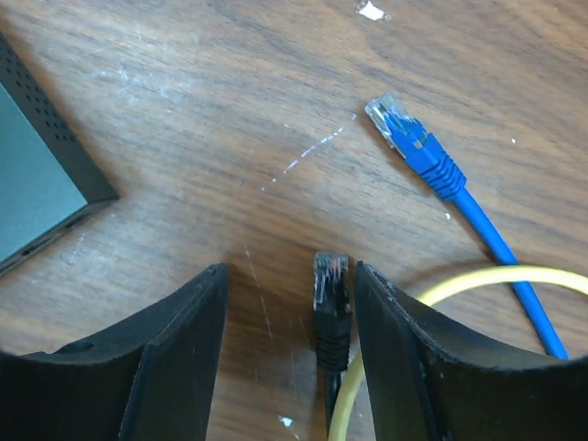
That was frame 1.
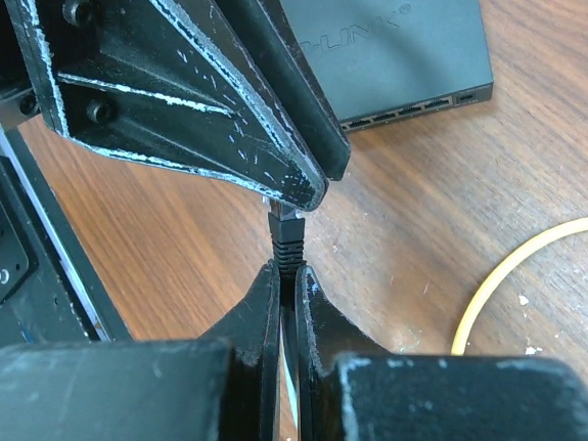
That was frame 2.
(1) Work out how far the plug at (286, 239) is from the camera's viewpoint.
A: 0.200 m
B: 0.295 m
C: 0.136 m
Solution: C
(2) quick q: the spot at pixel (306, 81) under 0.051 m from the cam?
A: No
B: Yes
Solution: A
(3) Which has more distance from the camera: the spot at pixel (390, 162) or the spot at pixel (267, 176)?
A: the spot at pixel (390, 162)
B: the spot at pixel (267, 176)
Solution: A
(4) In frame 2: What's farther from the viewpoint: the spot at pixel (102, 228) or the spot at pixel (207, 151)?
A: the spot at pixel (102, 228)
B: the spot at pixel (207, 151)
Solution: A
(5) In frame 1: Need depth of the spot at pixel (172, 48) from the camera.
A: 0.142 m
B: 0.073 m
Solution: A
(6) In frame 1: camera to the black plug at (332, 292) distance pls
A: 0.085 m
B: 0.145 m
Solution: B
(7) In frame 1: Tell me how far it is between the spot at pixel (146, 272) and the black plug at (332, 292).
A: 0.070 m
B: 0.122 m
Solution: A
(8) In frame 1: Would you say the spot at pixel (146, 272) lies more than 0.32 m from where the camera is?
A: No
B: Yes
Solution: A
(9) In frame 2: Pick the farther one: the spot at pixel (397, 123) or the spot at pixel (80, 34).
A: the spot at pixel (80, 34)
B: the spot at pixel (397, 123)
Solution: B
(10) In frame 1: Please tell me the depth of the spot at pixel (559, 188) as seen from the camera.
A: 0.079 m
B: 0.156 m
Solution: B
